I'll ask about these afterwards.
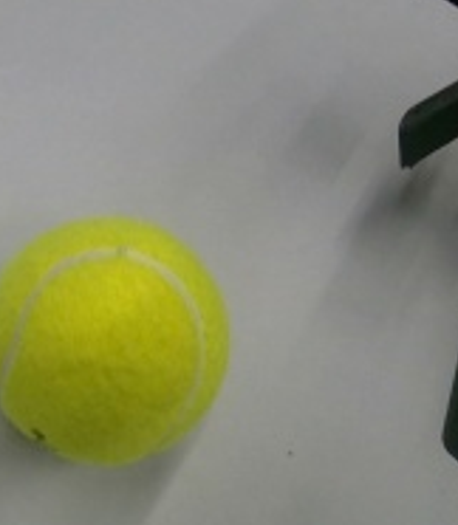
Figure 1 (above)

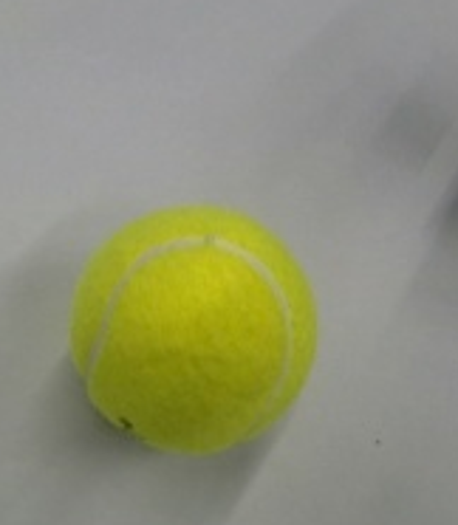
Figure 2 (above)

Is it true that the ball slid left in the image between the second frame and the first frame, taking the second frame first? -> yes
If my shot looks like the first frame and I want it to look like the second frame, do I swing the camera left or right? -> left
